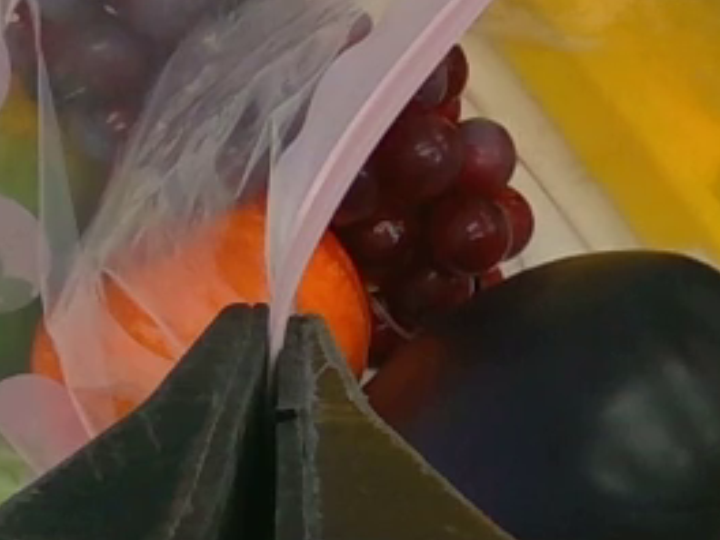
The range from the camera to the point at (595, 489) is 21.3 cm.
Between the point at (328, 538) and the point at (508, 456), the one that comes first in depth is the point at (328, 538).
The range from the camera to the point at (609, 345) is 22.0 cm.
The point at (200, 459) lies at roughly 9.5 cm from the camera.
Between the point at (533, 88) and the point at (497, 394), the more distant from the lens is the point at (533, 88).
